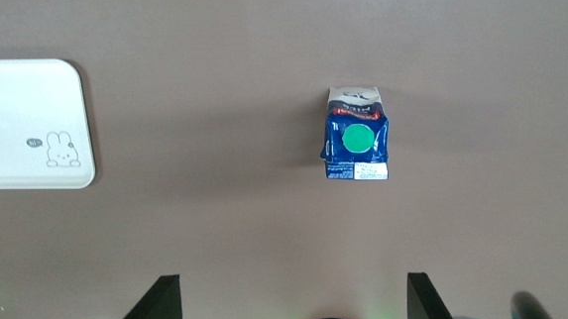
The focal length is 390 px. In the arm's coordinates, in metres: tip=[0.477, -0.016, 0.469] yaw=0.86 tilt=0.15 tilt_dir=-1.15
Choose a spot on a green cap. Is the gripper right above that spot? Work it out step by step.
Green cap: at (358, 138)
Where the gripper would land: (323, 129)
Offset right in the image ≈ 0.040 m
Offset up in the image ≈ -0.005 m
Image right, in the arm's axes = (cos(yaw), sin(yaw)) = (cos(0.86), sin(0.86)) = (0.652, 0.758)
Image up, in the arm's axes = (-sin(yaw), cos(yaw)) = (-0.758, 0.652)
Move = offset right * image right + offset up * image up = 0.040 * (0.652, 0.758) + (-0.005) * (-0.758, 0.652) = (0.030, 0.027) m
Goal = tip + move = (0.477, -0.016) + (0.030, 0.027) = (0.507, 0.011) m
Distance to move = sqrt(0.030^2 + 0.027^2) = 0.040 m
Lined up (within 0.02 m)? 0.040 >= 0.02, so no
